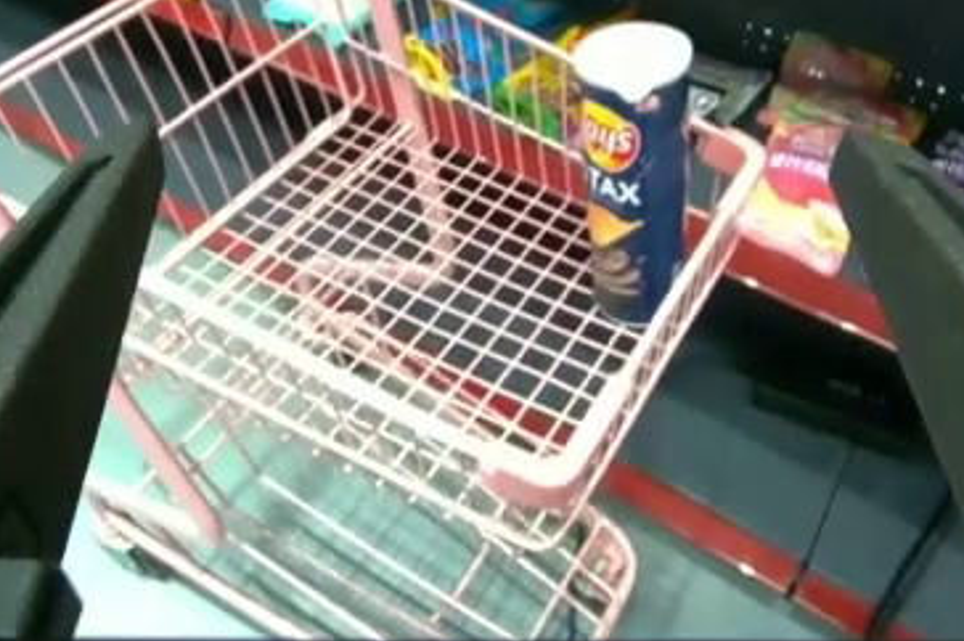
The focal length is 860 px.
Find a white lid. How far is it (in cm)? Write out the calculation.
Pixel: (634, 56)
Edges: (573, 62), (689, 62)
Apparent span = 689 - 573 = 116 px
Physical span: about 6.7 cm
Distance = focal length * physical span / apparent span = 860 * 6.7 / 116 = 49.7 cm
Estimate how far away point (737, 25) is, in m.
1.013
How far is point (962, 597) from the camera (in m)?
0.968
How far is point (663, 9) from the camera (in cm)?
105.1
